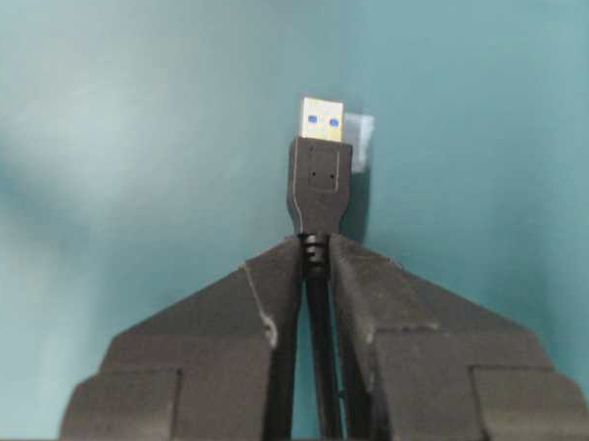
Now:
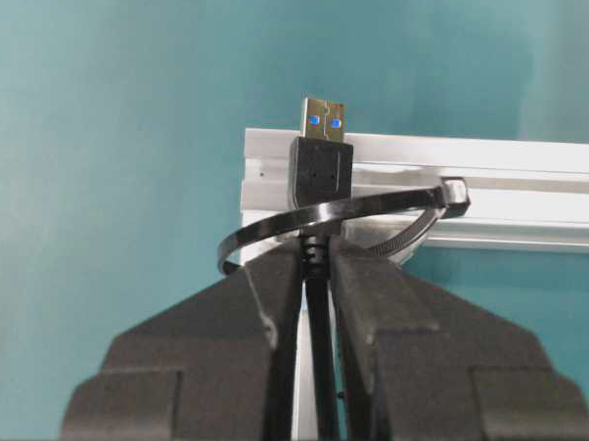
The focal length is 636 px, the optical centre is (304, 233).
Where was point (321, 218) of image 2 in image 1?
moved
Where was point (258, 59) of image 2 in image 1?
out of view
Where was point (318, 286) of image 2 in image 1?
moved
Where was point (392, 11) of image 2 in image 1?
out of view
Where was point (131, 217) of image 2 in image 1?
out of view
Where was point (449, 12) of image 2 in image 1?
out of view
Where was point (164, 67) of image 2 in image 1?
out of view
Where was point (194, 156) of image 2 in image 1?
out of view
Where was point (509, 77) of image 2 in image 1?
out of view
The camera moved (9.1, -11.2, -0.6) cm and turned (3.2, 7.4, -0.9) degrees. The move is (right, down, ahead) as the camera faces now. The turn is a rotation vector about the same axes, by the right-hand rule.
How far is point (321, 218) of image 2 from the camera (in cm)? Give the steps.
In image 1: it moved, so can't triangulate
Depth by eye ≈ 15.3 cm
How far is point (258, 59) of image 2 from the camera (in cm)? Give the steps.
In image 1: out of view, so can't triangulate
Depth by eye ≈ 23.9 cm
